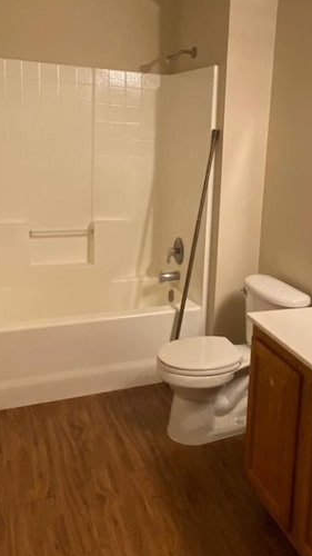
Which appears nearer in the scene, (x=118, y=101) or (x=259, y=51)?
(x=259, y=51)

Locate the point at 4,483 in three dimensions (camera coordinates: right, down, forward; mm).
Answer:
(-578, 792, 2270)

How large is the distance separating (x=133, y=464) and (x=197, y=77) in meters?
1.98

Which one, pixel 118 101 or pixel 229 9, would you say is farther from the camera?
pixel 118 101

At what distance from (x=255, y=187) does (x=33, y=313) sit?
1559 millimetres

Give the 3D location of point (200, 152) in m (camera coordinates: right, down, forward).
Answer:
(0.25, -0.71, 2.83)

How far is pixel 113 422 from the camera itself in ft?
8.75

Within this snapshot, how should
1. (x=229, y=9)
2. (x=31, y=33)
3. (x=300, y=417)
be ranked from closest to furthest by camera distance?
(x=300, y=417)
(x=229, y=9)
(x=31, y=33)

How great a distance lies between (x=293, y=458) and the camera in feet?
5.56

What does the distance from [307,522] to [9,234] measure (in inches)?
91.1

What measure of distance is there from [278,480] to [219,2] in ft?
7.22

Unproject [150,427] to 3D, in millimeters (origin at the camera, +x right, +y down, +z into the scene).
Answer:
(-9, 695, 2610)

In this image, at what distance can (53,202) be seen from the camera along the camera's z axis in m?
3.29

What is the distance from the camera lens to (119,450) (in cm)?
244

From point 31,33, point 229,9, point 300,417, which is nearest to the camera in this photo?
point 300,417

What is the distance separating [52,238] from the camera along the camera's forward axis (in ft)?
11.0

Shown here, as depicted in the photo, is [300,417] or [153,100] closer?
[300,417]

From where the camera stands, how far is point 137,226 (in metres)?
3.48

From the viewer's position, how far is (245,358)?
2.41 m

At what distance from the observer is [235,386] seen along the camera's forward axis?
8.25 ft

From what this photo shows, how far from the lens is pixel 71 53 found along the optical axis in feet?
10.0

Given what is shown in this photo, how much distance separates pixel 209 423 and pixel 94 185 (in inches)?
64.9

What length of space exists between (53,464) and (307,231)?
150 centimetres
